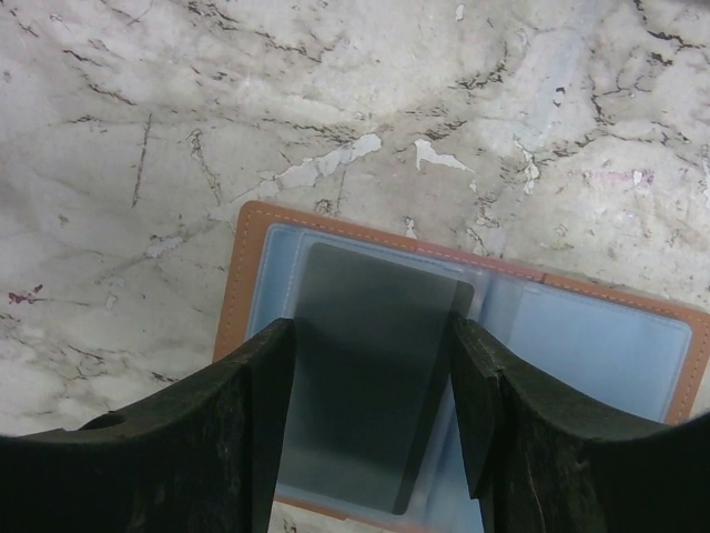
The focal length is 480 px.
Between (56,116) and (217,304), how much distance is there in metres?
0.085

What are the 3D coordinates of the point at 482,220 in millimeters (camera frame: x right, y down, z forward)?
(42, -15, 155)

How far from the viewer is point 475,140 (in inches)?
5.98

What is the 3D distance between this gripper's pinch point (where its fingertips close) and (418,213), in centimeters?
4.1

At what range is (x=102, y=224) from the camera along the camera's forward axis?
0.580 feet

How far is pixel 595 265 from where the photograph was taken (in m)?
0.151

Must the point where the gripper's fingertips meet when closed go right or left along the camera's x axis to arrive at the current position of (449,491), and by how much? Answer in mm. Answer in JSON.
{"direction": "right", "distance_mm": 28}

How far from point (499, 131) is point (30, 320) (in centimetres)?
18.1

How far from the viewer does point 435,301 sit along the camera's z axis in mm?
157

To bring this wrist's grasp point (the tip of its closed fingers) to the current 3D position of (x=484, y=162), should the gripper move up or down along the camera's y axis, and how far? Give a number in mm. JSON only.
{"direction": "up", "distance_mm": 53}

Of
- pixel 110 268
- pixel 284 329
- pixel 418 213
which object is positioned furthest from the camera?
pixel 110 268

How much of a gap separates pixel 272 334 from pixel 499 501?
0.230ft

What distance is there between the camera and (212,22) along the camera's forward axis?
161 millimetres

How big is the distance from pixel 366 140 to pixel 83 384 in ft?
0.455

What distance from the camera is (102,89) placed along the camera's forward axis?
17.0 centimetres

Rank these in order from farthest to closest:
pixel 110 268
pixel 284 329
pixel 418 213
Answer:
pixel 110 268 > pixel 418 213 > pixel 284 329

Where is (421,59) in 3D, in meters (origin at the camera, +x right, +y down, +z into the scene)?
(0.021, -0.066, 0.151)

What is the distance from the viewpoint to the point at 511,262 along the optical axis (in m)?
0.155

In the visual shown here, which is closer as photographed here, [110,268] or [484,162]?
[484,162]

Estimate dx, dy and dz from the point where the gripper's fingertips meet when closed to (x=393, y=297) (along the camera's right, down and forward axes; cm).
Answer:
(0.7, -0.9, 1.0)

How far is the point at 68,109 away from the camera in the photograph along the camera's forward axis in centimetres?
17.3

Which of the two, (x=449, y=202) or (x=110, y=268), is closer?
(x=449, y=202)

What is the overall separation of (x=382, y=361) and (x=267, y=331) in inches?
1.83

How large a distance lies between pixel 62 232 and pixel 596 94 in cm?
18.8

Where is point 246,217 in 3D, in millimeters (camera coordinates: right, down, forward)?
(-36, -17, 167)

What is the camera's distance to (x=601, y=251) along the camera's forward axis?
15.0 cm

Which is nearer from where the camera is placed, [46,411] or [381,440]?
[381,440]
